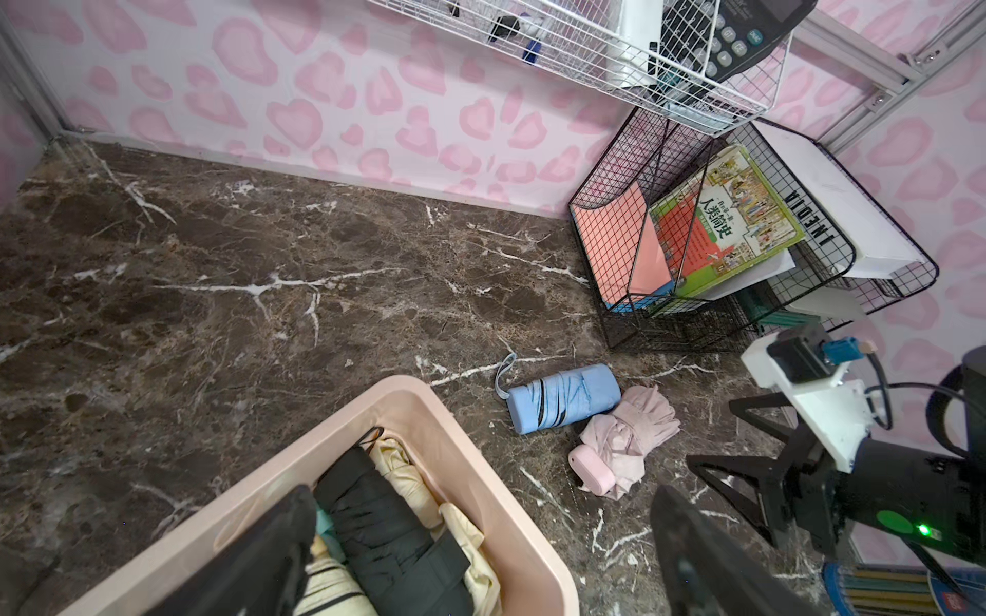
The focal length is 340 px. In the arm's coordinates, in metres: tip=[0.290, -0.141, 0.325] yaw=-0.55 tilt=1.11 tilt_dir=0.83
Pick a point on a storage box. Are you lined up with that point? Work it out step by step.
Storage box: pixel (398, 405)
Going straight down, the gripper lands at: (378, 541)
Error right in the image ≈ -0.002 m
Error up in the image ≈ 0.090 m
Image right, in the arm's axes = (cos(yaw), sin(yaw)) = (cos(-0.55), sin(-0.55)) = (0.853, -0.523)
Image up, in the arm's axes = (-sin(yaw), cos(yaw)) = (0.523, 0.853)
Move = error right × image right + error up × image up = -0.002 × (0.853, -0.523) + 0.090 × (0.523, 0.853) = (0.045, 0.078) m
Goal = tip + move = (0.290, -0.141) + (0.045, 0.078) = (0.335, -0.063) m
Length of the move = √(0.045² + 0.078²) = 0.090 m
Lined up (within 0.02 m)? 0.090 ≥ 0.02, so no
